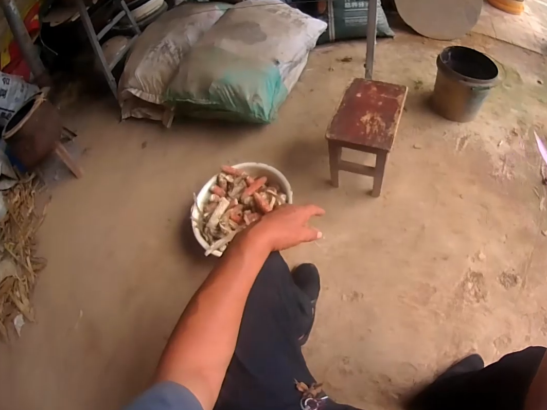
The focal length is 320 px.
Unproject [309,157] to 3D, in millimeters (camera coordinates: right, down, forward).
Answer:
(137, -184, 1208)

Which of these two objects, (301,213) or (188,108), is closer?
(301,213)

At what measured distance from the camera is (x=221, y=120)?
1.405 m

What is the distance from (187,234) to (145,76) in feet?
2.565

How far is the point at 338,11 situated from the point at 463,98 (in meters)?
0.803

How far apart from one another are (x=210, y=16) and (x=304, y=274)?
1.363m

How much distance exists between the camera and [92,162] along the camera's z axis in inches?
59.17

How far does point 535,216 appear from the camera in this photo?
2.963ft

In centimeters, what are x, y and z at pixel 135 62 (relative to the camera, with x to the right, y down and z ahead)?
(-71.9, -69.6, 136.9)

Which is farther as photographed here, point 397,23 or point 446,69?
point 397,23

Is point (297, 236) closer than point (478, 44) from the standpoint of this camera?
Yes

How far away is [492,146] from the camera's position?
106.9 centimetres

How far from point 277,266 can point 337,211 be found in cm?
58.3

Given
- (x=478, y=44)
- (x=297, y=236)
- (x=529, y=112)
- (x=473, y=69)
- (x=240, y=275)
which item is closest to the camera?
(x=240, y=275)

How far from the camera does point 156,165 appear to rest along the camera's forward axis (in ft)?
4.615

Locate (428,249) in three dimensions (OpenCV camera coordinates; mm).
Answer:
(507, 150, 949)

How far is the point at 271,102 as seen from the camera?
115.3 centimetres

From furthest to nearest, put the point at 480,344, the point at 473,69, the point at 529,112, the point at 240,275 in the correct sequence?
1. the point at 529,112
2. the point at 473,69
3. the point at 480,344
4. the point at 240,275

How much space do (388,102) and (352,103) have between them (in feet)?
0.386

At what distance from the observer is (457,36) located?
4.831ft

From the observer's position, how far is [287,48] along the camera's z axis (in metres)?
1.204

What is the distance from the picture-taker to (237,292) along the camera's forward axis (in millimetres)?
440

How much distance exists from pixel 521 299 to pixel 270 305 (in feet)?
2.940
